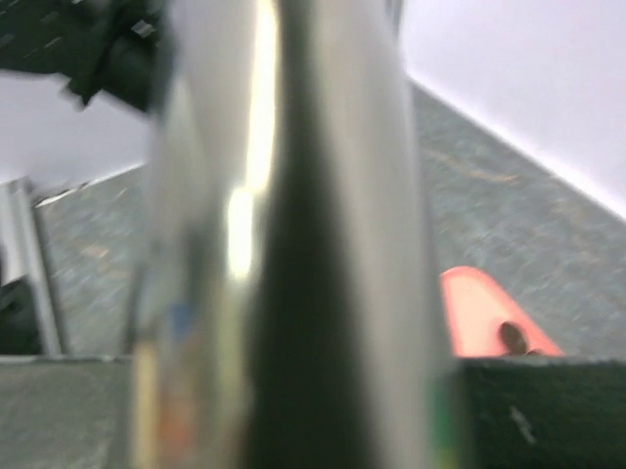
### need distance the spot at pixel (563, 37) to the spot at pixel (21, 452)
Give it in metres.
roughly 0.684 m

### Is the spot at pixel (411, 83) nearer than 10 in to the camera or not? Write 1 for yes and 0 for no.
0

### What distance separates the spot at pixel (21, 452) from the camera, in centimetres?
roughly 2.9 cm

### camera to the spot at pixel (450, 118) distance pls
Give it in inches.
roughly 27.1 in

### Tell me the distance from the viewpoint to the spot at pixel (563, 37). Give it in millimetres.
roughly 524 mm

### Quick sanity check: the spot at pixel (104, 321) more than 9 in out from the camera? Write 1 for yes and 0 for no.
1

